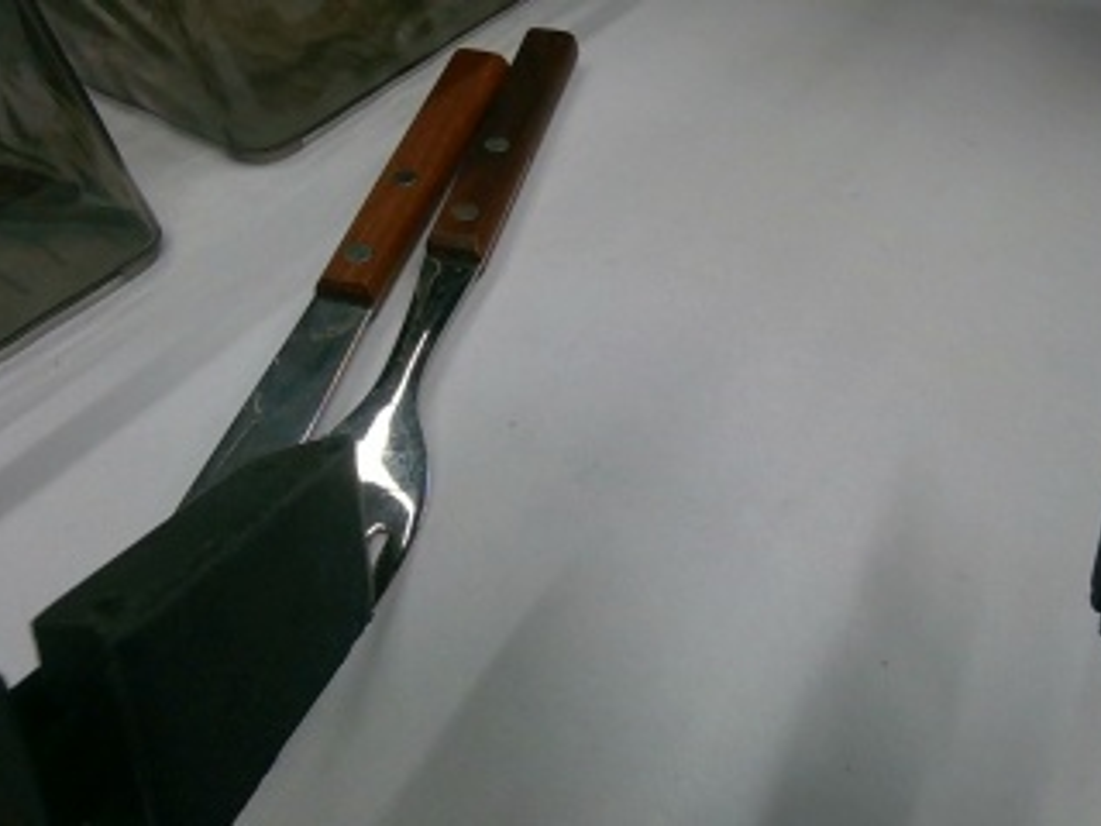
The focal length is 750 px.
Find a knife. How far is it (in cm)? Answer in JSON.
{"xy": [304, 366], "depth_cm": 14.8}
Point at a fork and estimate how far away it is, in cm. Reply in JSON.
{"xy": [383, 459], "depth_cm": 14.1}
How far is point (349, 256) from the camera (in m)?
0.160
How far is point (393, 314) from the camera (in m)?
0.163
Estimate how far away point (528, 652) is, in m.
0.124
